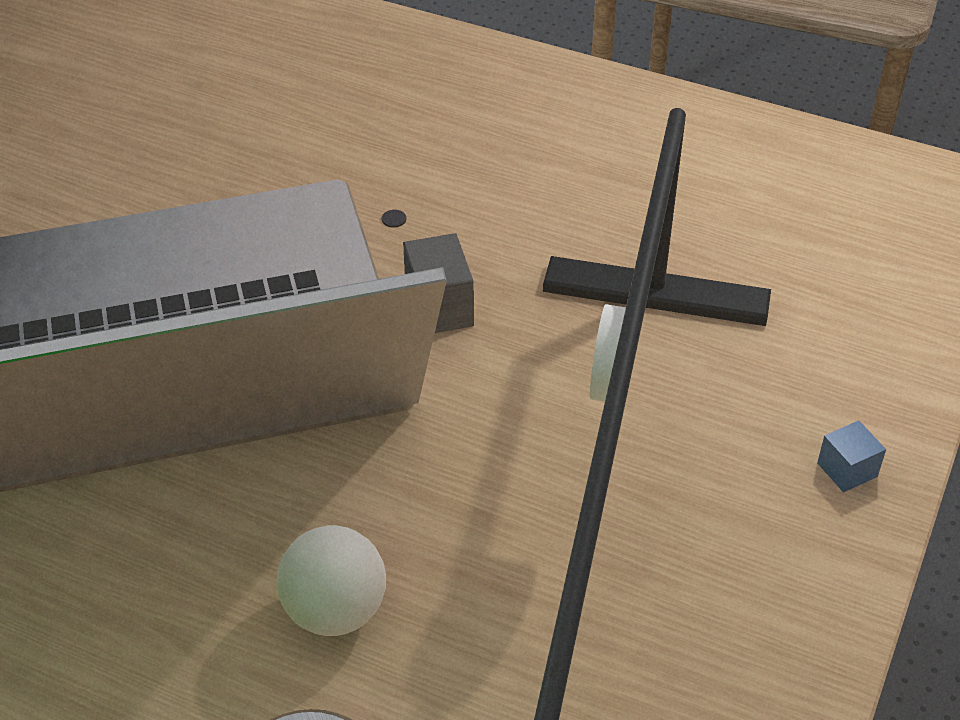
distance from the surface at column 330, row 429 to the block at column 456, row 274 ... 5.4 inches.
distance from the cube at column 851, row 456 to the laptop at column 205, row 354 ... 16.0 inches.
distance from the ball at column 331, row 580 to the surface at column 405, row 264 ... 11.5 inches.
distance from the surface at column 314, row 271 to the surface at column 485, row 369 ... 5.9 inches.
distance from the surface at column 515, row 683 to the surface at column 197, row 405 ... 9.7 inches.
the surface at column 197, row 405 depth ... 34.3 inches.
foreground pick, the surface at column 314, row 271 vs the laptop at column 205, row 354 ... The laptop at column 205, row 354.
